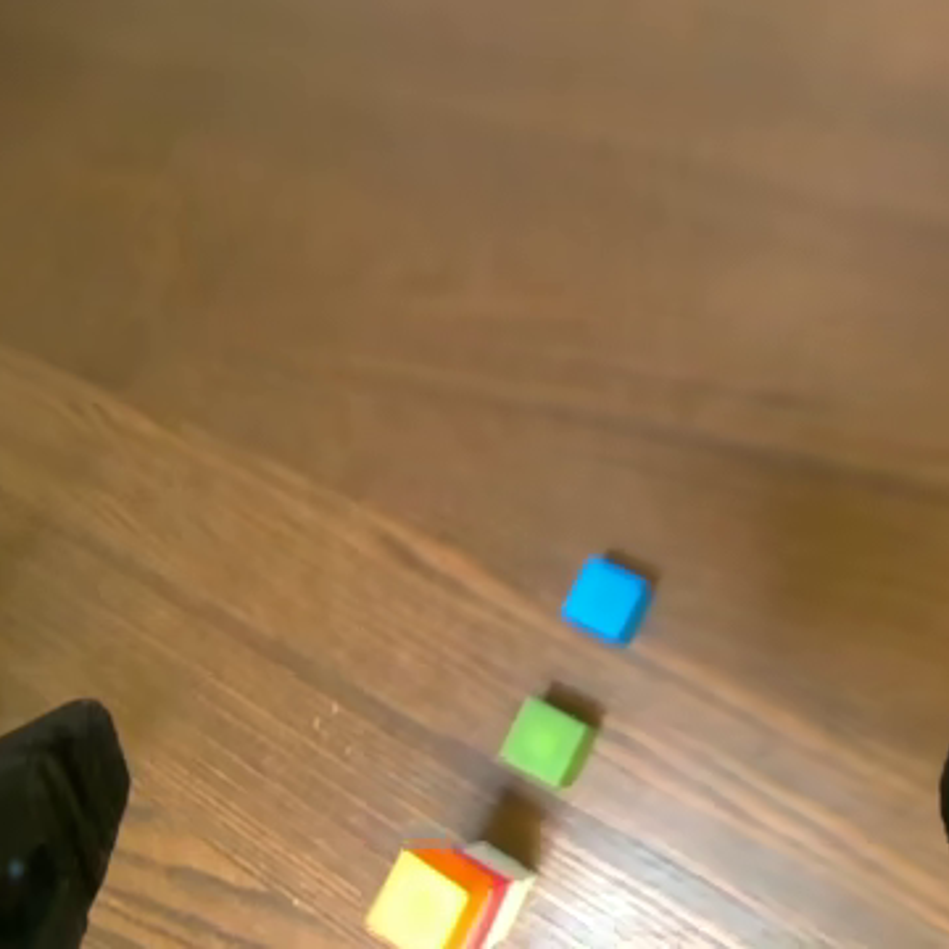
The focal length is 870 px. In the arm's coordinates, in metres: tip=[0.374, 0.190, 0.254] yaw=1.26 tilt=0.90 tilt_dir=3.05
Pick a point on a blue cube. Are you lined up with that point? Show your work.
Blue cube: pixel (604, 599)
Spot straight below the gripper: (703, 803)
Offset right in the picture: about -0.034 m
Offset up in the picture: about 0.075 m
Picture right, in the arm's axes = (cos(yaw), sin(yaw)) = (cos(1.26), sin(1.26)) = (0.306, 0.952)
Picture up, in the arm's axes = (-sin(yaw), cos(yaw)) = (-0.952, 0.306)
Move = offset right * picture right + offset up * picture up = -0.034 * (0.306, 0.952) + 0.075 * (-0.952, 0.306) = (-0.082, -0.009) m
Target = tip + move = (0.374, 0.190) + (-0.082, -0.009) = (0.292, 0.181) m
Distance to move = sqrt((-0.082)^2 + (-0.009)^2) = 0.082 m
Lined up (within 0.02 m)? 0.082 >= 0.02, so no
